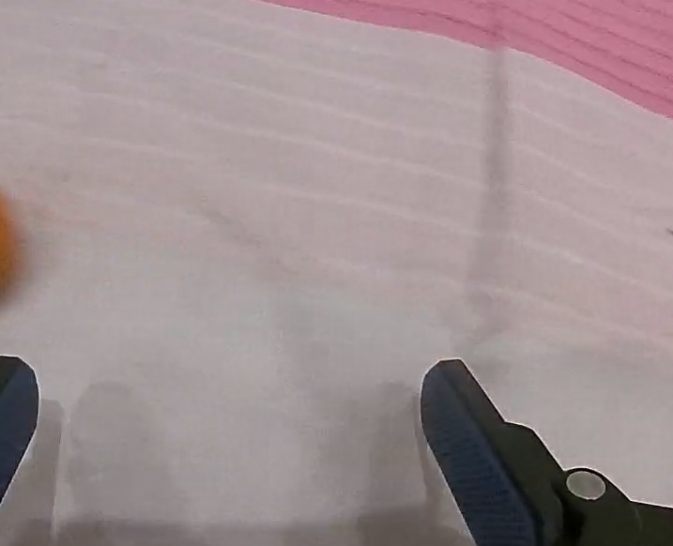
What's the camera's distance to the surface at [59, 516]? [centimetres] Use a full sentence.
Answer:
As far as I can tell, the surface at [59, 516] is 11.7 cm from the camera.
What's the distance to the surface at [662, 71] from the camera position? [centimetres] Tell me briefly.
Answer:
The depth at the surface at [662, 71] is 24.7 cm.
Please estimate how far the surface at [59, 516] lies from the surface at [662, 71]. [centimetres] Use a full sentence.
Answer:
The estimated distance from the surface at [662, 71] to the surface at [59, 516] is 30.7 cm.
From the camera, how far is the surface at [537, 54]? [centimetres] Use a full sentence.
Answer:
The distance between the lens and the surface at [537, 54] is 23.2 cm.
